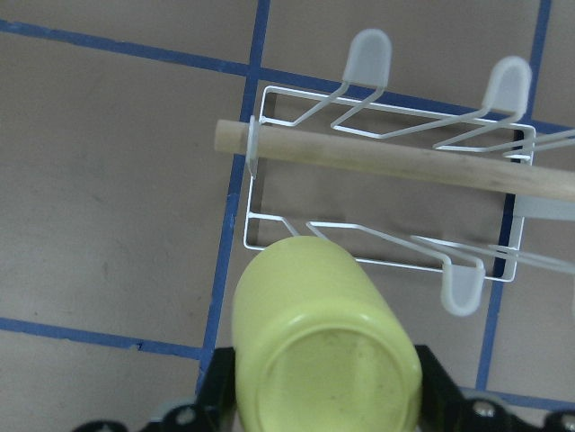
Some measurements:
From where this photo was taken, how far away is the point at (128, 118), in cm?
Around 33.7 cm.

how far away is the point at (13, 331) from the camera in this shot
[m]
The point at (13, 331) sits about 0.339 m away.

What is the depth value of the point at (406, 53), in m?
About 0.347 m from the camera.

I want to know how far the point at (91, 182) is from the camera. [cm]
It's 33.8 cm away.

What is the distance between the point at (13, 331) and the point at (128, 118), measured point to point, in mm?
It comes to 197 mm.

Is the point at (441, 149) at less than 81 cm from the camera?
yes

